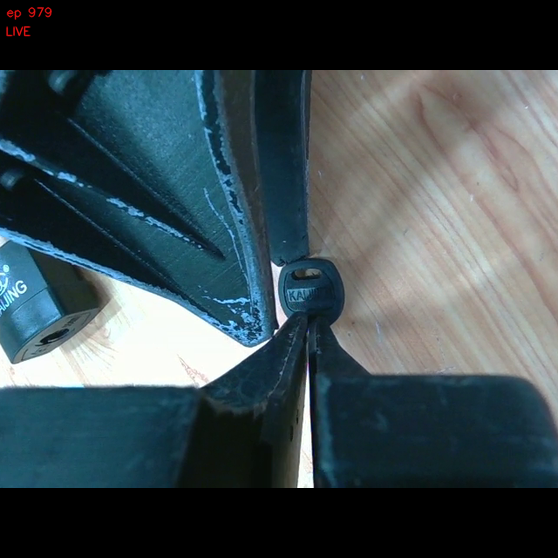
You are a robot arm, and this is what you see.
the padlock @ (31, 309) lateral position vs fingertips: 13.2 centimeters left
